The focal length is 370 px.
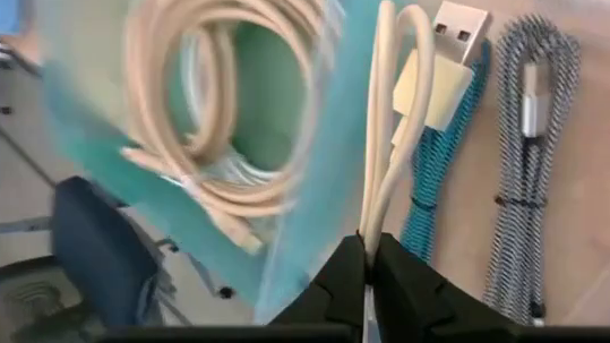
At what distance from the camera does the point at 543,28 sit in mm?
154

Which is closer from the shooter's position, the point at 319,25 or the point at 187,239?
the point at 319,25

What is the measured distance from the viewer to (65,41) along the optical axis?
399mm

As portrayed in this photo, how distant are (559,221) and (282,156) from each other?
0.547ft

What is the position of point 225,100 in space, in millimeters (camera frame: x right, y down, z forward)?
(-49, -44, 235)

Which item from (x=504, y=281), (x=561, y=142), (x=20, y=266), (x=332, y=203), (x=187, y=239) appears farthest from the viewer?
(x=20, y=266)

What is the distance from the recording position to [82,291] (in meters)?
1.410

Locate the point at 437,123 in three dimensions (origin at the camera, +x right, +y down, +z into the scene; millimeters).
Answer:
(57, -20, 155)

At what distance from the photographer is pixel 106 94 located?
373 mm

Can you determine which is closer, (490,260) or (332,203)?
(490,260)

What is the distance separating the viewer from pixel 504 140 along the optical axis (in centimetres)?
16.8

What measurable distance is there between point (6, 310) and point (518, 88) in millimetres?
1667

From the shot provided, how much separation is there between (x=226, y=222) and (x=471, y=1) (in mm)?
182

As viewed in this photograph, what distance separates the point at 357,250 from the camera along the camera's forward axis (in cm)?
9.0

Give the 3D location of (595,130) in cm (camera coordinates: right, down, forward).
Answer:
(12.6, -1.8, 15.0)

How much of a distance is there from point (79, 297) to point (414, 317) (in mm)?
1664

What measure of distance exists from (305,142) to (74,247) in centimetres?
143.9

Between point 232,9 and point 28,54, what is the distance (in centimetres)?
38.3

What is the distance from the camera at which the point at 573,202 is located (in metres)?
0.160

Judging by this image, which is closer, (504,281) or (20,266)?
(504,281)

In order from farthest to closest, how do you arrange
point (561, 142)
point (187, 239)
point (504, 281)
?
point (187, 239) → point (504, 281) → point (561, 142)

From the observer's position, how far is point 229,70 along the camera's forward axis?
22.9 cm

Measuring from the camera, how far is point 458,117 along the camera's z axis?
0.571 feet
